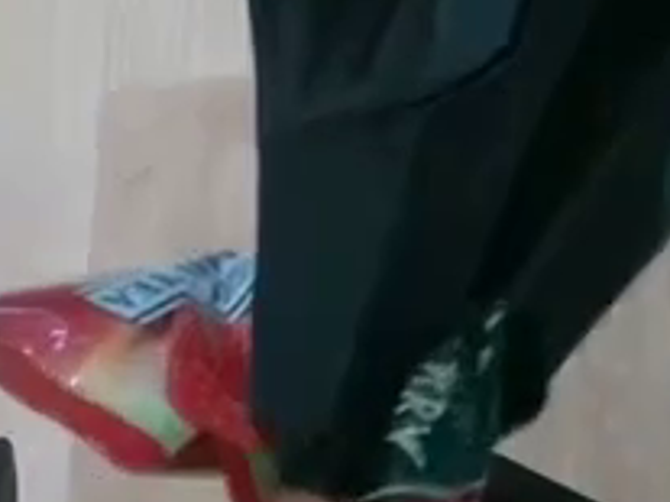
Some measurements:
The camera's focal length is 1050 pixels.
Is the surface at column 212, row 34 further back in the scene than the surface at column 296, row 442? Write 1 for yes and 0 for no.
=> 1
Depth estimate for the red-and-green square tea packet at column 173, row 383, please. Use mm.
=> 104
distance camera the surface at column 441, row 34
Use mm.
=> 89
I want to know how far the surface at column 568, row 208 is from the camera. Use mm.
=> 98
The surface at column 237, row 480 and the surface at column 234, row 124: which is further from the camera?
=> surface at column 234, row 124
Estimate the distance from the camera to the surface at column 487, row 98. Use mm.
=> 92
How far is the surface at column 441, row 34 from the red-and-green square tea packet at column 173, row 383 in mm?
=> 42
